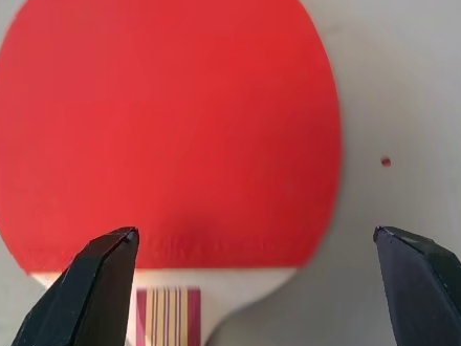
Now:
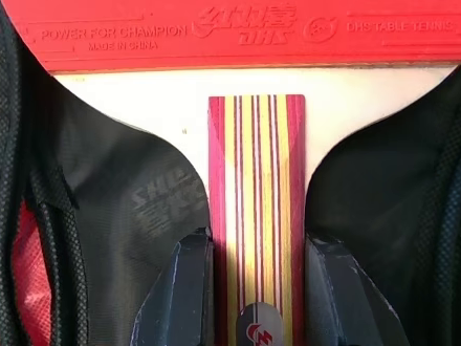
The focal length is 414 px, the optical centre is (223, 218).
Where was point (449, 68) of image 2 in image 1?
moved
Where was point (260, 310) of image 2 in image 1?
out of view
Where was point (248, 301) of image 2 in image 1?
out of view
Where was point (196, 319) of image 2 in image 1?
on the gripper
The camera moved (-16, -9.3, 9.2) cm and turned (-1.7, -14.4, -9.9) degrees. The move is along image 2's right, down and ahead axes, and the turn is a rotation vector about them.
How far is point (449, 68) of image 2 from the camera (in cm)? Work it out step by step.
Same point in image 1: it moved, so can't triangulate
Estimated depth: about 10.4 cm
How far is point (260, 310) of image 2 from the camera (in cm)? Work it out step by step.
Same point in image 1: out of view, so can't triangulate
Estimated depth: about 10.8 cm
